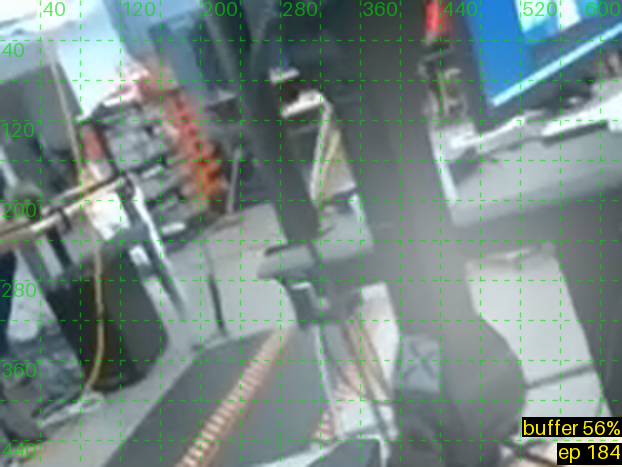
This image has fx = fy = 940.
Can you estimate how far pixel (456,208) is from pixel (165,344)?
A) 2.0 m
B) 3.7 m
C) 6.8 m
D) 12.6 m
B
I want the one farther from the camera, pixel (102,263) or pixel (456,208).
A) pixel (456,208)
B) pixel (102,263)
B
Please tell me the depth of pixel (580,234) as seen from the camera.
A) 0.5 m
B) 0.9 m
B
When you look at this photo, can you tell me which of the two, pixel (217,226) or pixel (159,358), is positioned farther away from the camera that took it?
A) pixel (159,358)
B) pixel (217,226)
B
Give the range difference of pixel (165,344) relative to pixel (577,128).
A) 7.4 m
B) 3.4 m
B
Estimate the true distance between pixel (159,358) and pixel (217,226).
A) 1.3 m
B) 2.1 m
A
